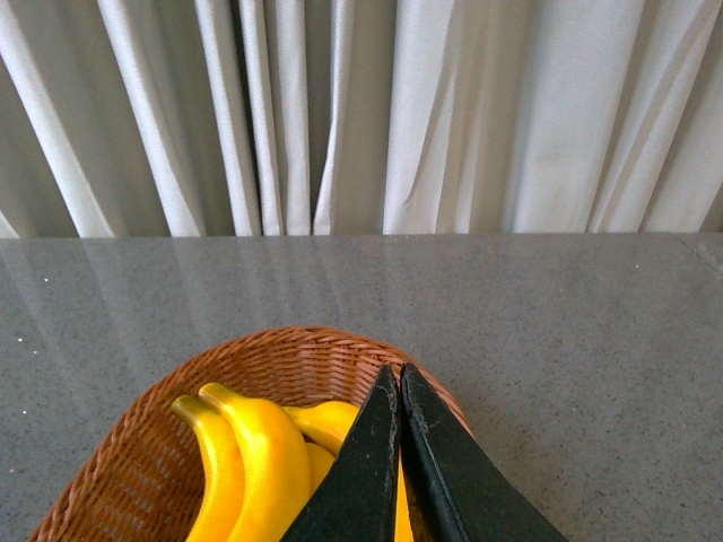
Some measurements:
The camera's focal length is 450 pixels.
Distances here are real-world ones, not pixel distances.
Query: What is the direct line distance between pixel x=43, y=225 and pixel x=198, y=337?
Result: Straight line: 40.1 cm.
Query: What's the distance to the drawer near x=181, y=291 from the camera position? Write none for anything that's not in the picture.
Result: none
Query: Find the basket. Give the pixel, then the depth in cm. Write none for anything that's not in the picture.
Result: x=281, y=343, 36.7 cm
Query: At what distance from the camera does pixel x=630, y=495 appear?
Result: Around 31.6 cm.
